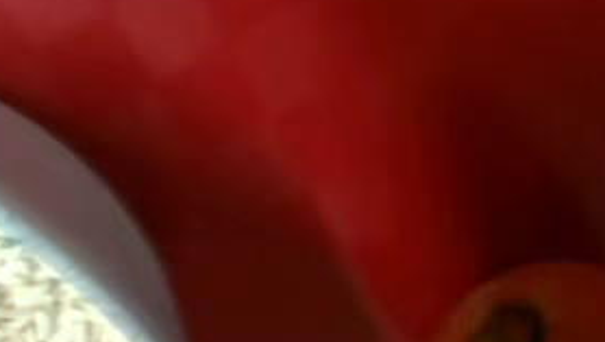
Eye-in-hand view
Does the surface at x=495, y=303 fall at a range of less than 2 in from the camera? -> No.
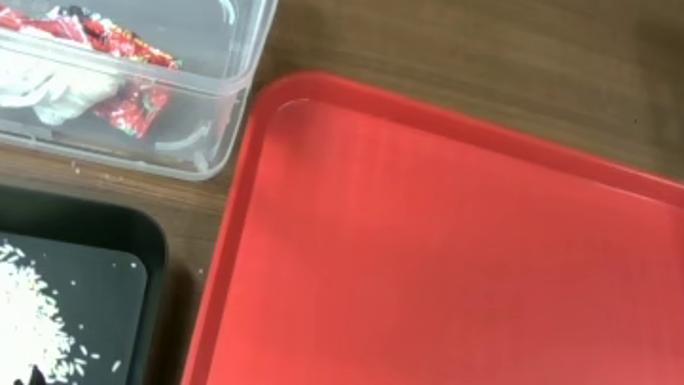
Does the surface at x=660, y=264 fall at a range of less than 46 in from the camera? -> Yes.
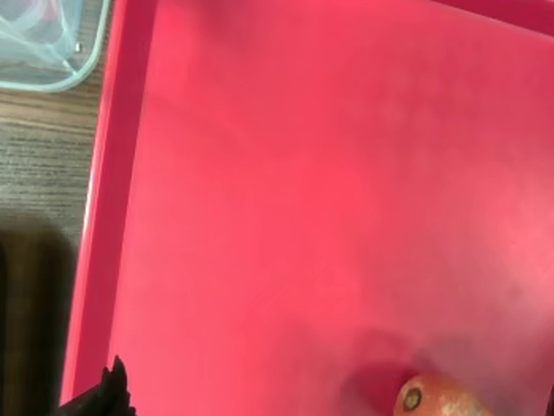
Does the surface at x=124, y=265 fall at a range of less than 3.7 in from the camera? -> No.
